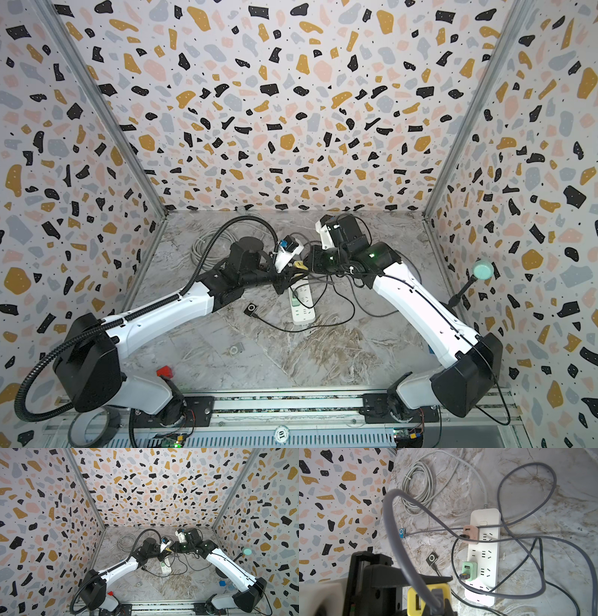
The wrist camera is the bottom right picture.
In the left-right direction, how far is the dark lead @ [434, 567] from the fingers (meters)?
left 0.015 meters
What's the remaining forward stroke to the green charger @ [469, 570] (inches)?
about 5.7 inches
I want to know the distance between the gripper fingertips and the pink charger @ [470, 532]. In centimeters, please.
about 20.7 centimeters
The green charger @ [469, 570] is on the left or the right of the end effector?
right
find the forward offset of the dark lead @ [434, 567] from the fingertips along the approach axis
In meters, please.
about 0.254 meters
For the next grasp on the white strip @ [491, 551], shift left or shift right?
right
